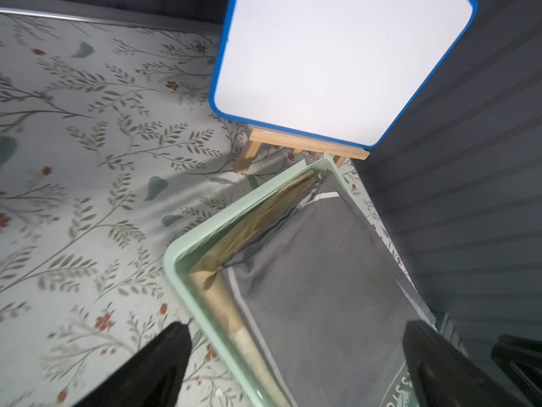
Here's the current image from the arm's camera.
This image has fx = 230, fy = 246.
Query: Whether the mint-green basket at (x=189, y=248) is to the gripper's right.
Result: Nope.
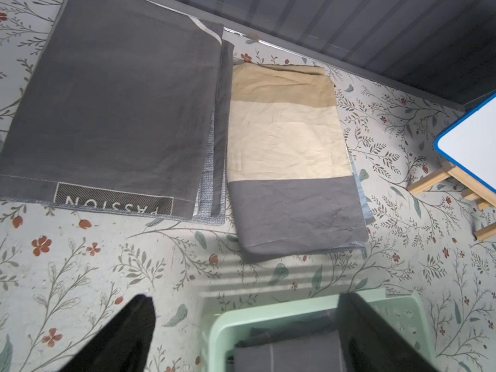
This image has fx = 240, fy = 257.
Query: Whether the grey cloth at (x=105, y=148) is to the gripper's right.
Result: Nope.
